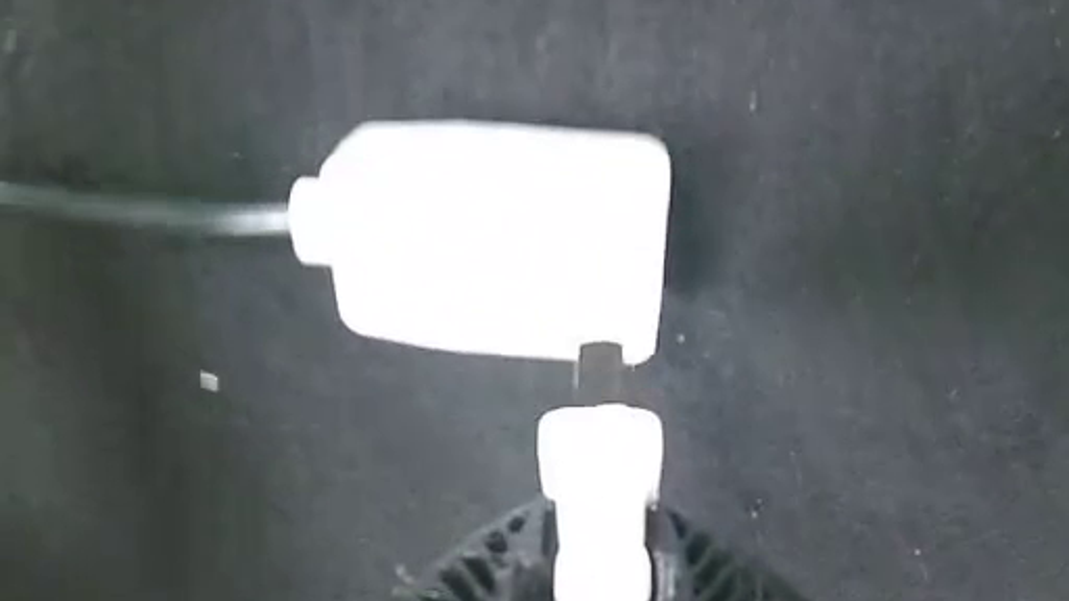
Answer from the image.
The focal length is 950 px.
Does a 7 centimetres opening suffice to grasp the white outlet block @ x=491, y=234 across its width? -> yes
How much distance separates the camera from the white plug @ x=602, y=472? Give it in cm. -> I'd estimate 12.3 centimetres.
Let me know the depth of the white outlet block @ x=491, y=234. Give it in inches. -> Approximately 5.4 inches.
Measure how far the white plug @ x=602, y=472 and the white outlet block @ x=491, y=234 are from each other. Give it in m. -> Approximately 0.041 metres.
